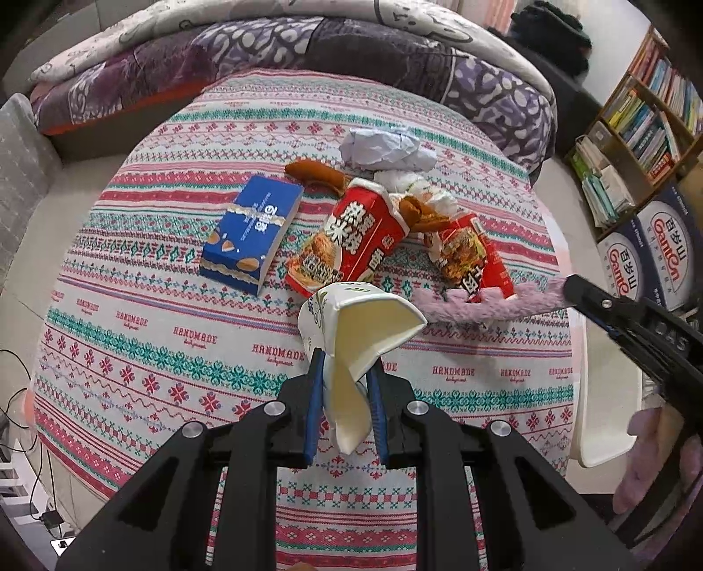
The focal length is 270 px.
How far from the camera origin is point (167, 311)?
19.4cm

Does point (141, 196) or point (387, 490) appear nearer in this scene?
point (387, 490)

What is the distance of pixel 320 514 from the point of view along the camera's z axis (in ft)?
0.495

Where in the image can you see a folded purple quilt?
[264,48]

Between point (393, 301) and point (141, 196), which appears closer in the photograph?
point (393, 301)

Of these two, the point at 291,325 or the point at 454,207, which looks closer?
the point at 291,325

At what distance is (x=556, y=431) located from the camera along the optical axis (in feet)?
0.620

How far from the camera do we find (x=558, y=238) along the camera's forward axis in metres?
0.291

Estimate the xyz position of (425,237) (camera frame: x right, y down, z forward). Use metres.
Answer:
(0.072, -0.049, 0.235)

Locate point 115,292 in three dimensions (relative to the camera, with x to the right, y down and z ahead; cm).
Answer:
(-22.2, 0.1, 19.0)

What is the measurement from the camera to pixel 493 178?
303mm

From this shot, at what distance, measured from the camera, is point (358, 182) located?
0.172 m

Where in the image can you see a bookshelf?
(646, 123)

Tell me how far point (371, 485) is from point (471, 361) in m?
0.131

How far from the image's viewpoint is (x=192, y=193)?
24.0 cm

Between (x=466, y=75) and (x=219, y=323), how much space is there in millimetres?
563

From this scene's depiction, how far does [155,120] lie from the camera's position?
1.523ft

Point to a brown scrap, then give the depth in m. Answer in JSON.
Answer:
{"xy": [317, 174], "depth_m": 0.247}

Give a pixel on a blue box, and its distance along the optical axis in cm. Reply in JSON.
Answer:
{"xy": [253, 233], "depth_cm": 21.0}

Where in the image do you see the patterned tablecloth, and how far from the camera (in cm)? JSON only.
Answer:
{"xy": [154, 352], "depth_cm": 17.9}

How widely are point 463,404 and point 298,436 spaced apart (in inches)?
6.91

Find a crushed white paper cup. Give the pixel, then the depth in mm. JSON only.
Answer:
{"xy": [365, 325], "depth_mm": 110}

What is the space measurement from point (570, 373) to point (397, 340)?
26.1 cm
